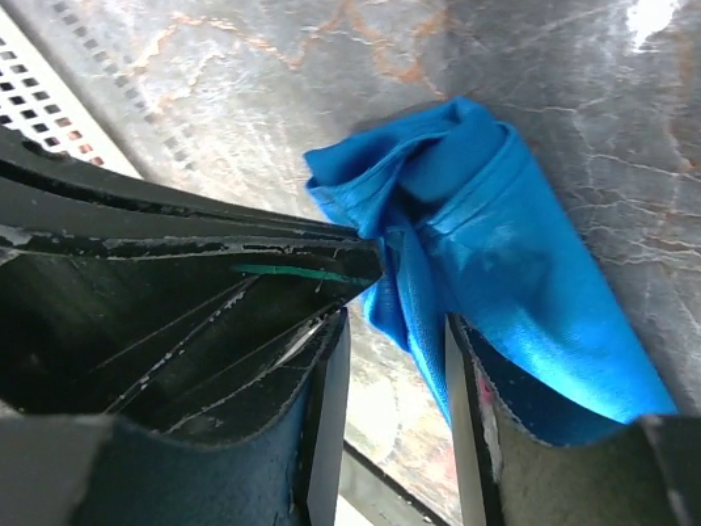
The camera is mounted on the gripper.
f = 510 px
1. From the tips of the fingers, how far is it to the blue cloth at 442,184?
My estimate: 1.7 in.
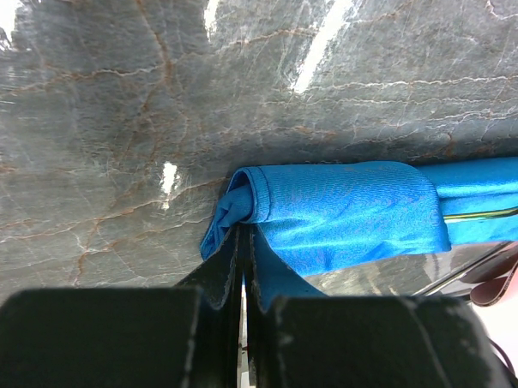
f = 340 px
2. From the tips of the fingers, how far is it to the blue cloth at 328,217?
My estimate: 1.4 in.
